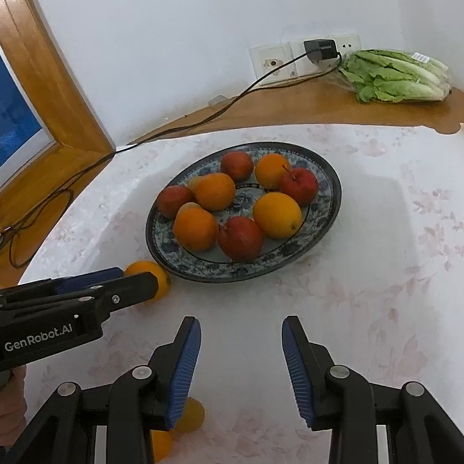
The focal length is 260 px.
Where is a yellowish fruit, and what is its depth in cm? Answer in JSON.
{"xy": [191, 419], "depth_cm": 12.3}
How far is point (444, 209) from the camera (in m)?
0.169
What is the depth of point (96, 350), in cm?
18.4
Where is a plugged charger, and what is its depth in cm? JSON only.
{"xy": [320, 49], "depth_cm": 34.6}
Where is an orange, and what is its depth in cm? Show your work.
Location: (278, 216)
Opposite edges: (260, 197), (295, 232)
Size in pixels = √((295 − 260)² + (232 − 197)²) = 49 px
Physical size ≈ 3.6 cm
Distance = focal length × physical size ÷ size in pixels = 260 × 3.6 ÷ 49 = 19.1 cm
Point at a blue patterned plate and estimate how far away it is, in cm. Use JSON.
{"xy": [210, 267], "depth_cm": 19.3}
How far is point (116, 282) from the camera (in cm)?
14.5
